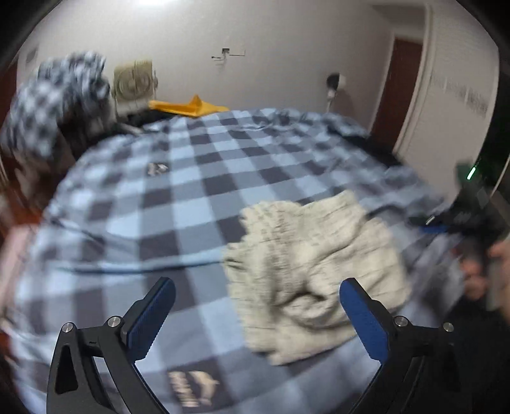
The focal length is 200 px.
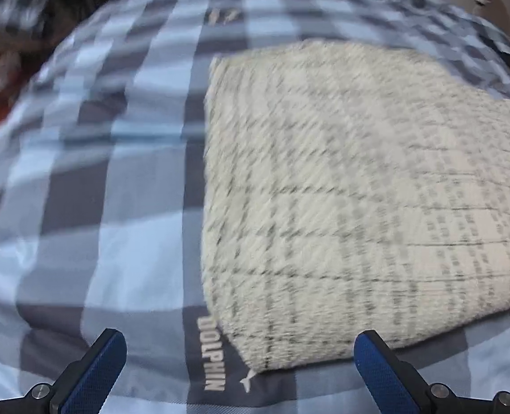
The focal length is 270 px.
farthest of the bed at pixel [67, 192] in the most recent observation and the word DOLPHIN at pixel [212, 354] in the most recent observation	the bed
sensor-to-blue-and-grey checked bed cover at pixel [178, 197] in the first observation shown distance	42.1 centimeters
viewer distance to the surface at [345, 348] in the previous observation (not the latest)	22.5 centimeters
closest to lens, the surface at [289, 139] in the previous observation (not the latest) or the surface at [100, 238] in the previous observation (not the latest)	the surface at [100, 238] in the previous observation (not the latest)
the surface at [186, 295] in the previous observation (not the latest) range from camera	26.5 centimeters
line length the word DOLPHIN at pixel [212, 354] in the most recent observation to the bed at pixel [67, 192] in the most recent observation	21.6 centimeters
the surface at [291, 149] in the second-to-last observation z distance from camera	67.1 centimeters
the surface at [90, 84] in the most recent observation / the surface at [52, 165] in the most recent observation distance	15.6 centimeters
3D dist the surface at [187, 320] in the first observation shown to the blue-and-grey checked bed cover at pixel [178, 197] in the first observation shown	27.8 centimeters
